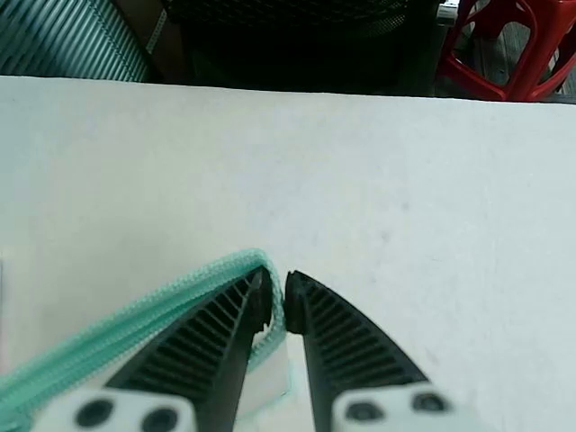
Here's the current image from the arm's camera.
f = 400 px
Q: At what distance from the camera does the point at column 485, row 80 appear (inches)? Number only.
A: 45.6
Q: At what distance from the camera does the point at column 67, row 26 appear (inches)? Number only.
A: 36.9
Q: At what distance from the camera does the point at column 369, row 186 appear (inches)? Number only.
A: 14.5
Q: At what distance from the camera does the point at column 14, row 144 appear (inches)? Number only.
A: 15.9
